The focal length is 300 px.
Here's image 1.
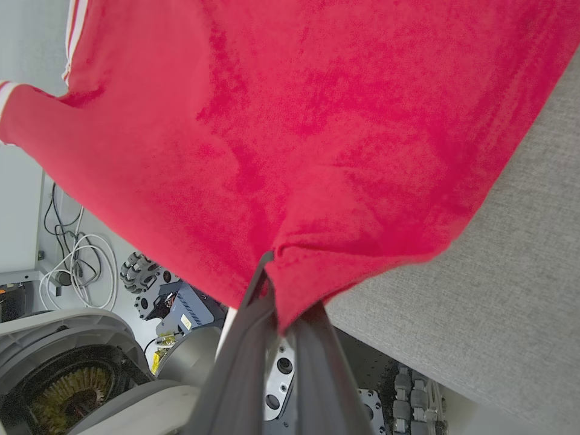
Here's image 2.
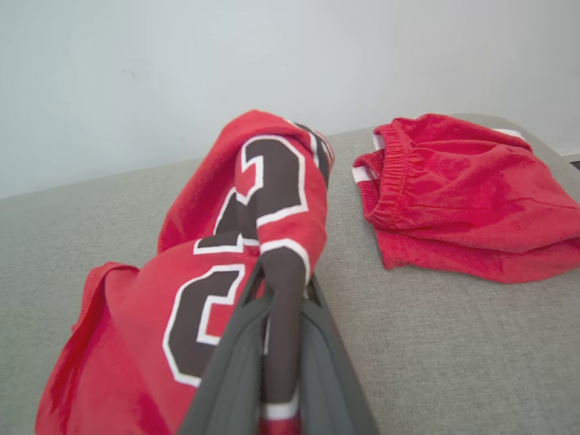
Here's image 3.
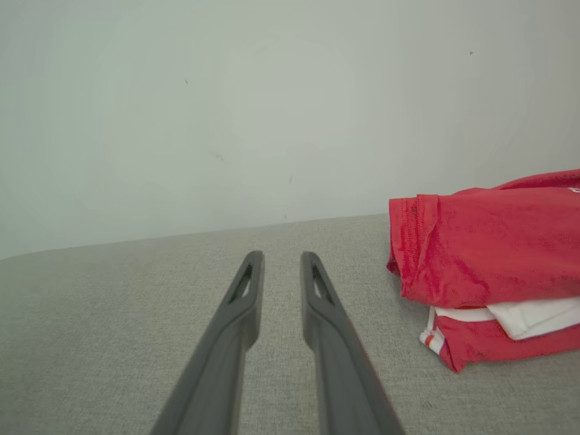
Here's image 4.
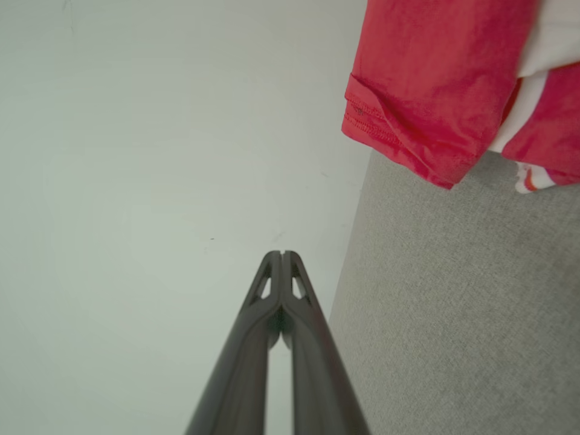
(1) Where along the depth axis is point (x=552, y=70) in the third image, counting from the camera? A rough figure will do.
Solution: It's 54 cm away.
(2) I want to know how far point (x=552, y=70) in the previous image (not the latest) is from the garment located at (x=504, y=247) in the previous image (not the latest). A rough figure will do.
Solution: Around 55 cm, point to point.
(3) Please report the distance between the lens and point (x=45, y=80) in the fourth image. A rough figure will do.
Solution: Looks like 38 cm.
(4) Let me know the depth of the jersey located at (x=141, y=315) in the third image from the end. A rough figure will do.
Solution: 12 cm or so.
